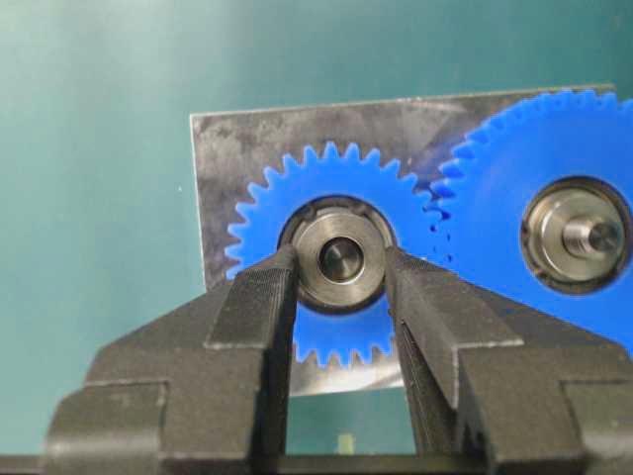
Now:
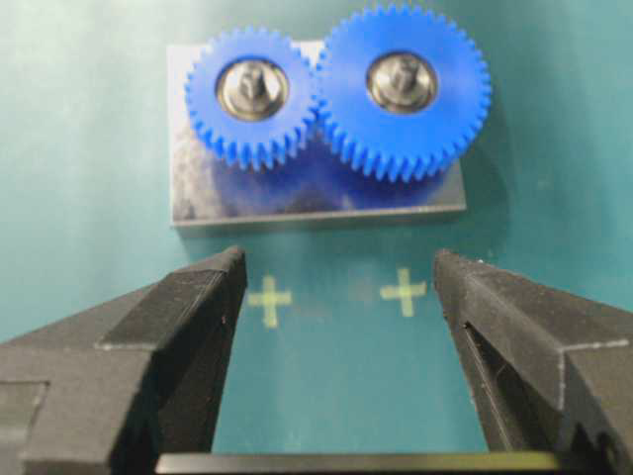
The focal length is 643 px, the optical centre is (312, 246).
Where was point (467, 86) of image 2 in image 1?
out of view
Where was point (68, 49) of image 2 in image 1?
[36, 89]
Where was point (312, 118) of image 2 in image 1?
hidden
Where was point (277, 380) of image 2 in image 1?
out of view
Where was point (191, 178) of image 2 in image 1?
hidden
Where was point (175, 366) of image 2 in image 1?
on the gripper
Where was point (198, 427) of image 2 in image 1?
on the gripper
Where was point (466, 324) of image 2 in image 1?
on the gripper
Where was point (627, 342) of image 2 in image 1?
on the gripper
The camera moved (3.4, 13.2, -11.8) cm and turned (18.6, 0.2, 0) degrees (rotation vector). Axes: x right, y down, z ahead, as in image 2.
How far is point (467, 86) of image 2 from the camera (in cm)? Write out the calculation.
Same point in image 1: out of view, so can't triangulate
Estimated depth ≈ 29.7 cm
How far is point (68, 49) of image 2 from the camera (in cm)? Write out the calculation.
Same point in image 1: (36, 89)
Lens distortion: small
Corrected for the turn = (36, 89) rotated by (-18.6, -0.2, 0) degrees = (40, 301)
Parallax in y = 301 - 49 = 252 px
Pixels from centre = 301 - 246 = 55 px
Depth = (focal length × move down - pixels from centre × move ahead) / parallax = (643 × 13.2 - 55 × (-11.8)) / 252 = (8487.6 - (-649)) / 252 = 9136.6 / 252 = 36.3 cm
